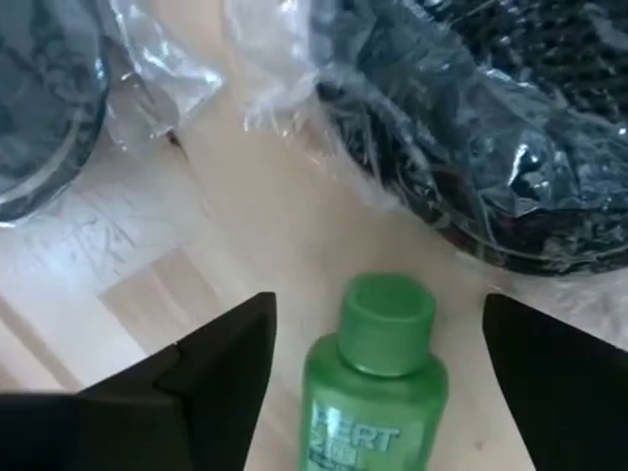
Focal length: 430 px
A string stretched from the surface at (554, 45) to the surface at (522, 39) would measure 0.6 cm.
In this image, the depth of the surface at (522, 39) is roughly 8.1 cm.
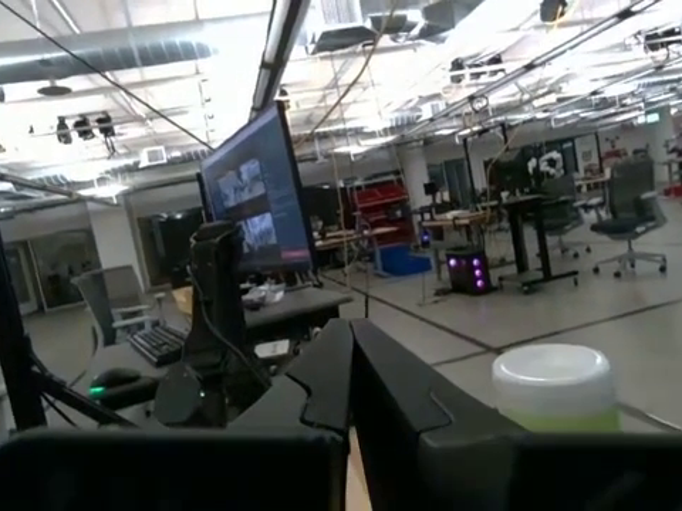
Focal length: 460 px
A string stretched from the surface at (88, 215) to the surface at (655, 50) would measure 679.8 cm.
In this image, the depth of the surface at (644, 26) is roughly 541.1 cm.
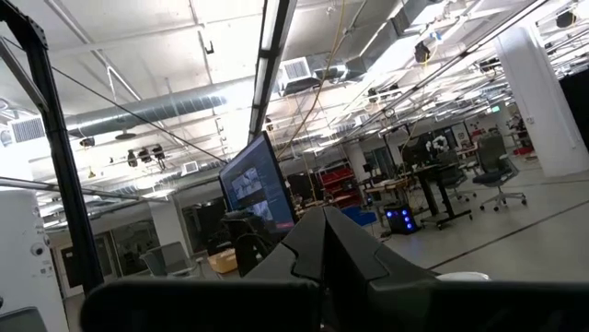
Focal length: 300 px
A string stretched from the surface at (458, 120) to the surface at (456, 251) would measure 332.6 cm.
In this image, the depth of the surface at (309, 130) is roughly 567.9 cm.
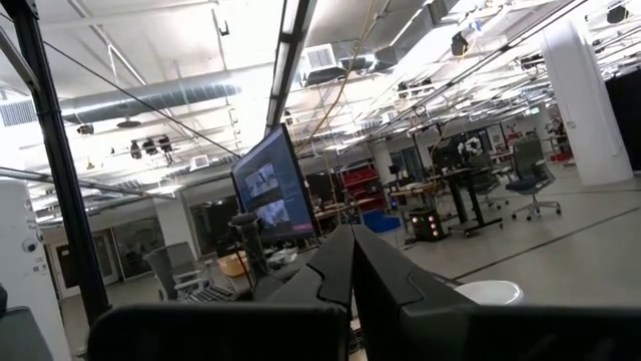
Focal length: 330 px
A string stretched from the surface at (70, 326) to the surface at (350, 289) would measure 499.0 cm.
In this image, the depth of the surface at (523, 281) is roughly 302.0 cm.
